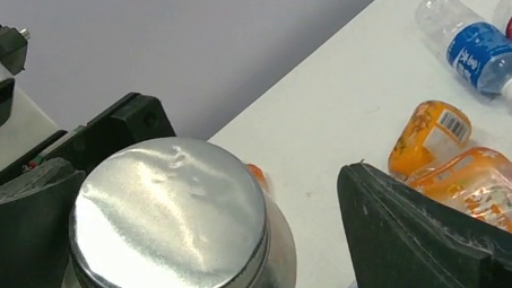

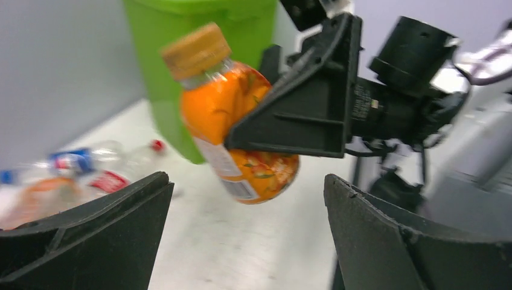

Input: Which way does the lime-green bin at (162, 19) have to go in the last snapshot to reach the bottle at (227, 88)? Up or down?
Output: down
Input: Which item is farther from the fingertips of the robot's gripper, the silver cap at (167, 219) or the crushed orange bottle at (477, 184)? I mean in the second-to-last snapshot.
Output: crushed orange bottle
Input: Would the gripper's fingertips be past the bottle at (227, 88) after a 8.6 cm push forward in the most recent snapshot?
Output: Yes.
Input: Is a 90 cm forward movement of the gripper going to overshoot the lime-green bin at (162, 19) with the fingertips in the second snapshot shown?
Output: Yes.
